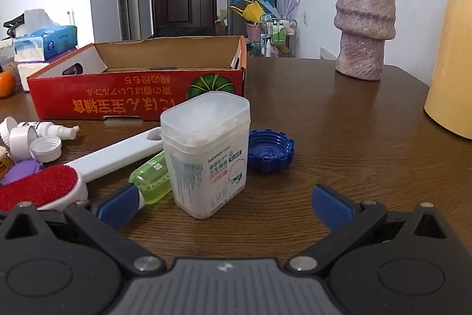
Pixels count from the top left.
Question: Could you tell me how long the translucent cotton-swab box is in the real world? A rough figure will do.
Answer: 10 centimetres or so.

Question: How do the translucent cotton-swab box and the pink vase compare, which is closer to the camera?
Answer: That's the translucent cotton-swab box.

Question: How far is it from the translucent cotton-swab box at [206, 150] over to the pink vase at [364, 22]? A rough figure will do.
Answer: I get 44 centimetres.

